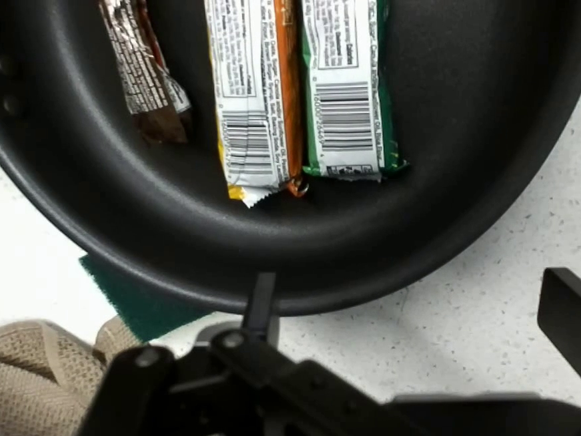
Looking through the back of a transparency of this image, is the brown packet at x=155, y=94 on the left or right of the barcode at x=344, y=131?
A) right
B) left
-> A
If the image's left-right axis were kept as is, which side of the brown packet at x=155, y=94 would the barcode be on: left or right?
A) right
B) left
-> A
